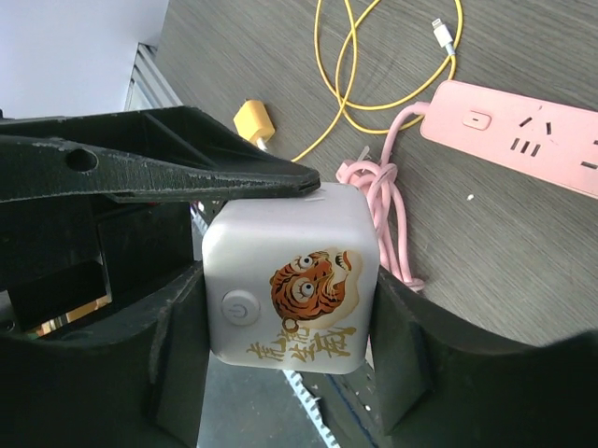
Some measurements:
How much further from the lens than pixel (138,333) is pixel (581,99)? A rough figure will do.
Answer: 0.16 metres
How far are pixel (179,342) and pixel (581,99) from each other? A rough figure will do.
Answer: 0.27 metres
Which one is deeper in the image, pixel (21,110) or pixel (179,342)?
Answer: pixel (21,110)
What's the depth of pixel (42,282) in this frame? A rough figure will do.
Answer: 0.16 metres
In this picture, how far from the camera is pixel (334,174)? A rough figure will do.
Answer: 0.38 metres
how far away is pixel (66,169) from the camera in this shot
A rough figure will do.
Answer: 0.12 metres
